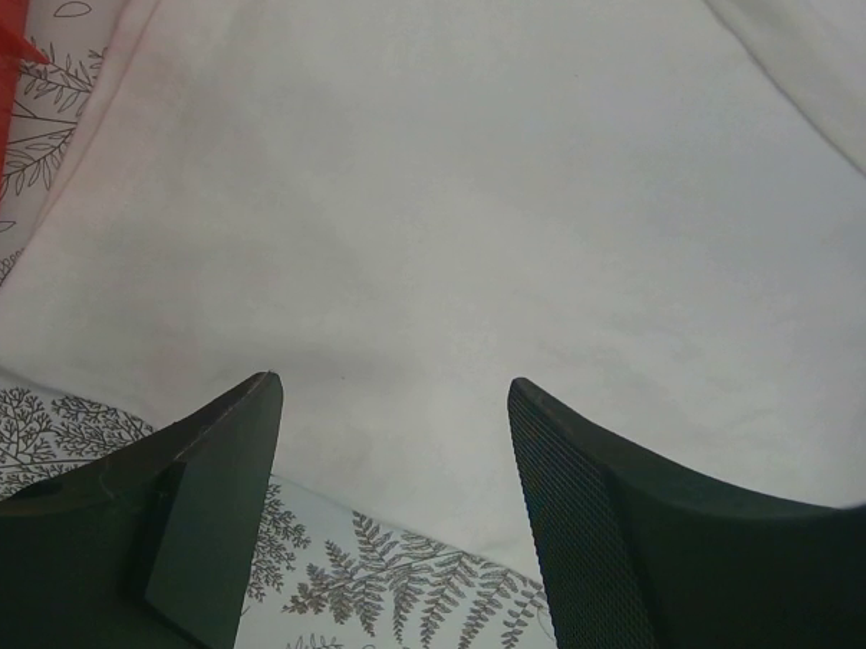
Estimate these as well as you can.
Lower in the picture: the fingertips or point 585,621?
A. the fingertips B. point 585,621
B. point 585,621
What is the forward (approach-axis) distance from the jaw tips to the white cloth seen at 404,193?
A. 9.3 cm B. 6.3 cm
A. 9.3 cm
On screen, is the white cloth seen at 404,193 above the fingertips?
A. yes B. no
A. yes
